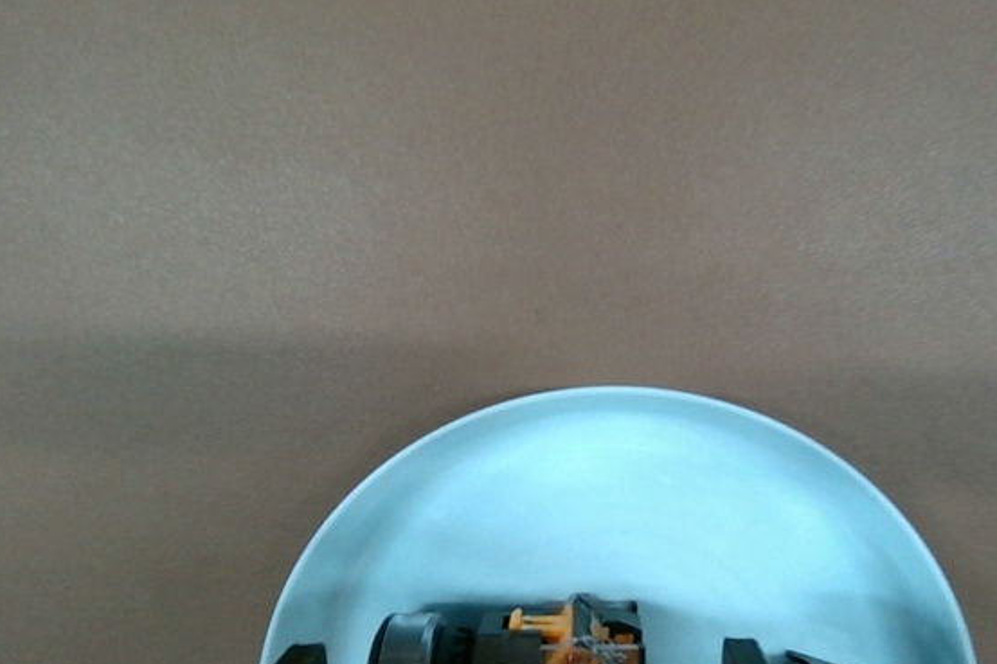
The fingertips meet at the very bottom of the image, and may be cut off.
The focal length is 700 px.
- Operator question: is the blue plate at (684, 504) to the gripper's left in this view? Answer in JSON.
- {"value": false}
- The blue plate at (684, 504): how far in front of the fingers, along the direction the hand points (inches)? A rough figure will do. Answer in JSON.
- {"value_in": 1}
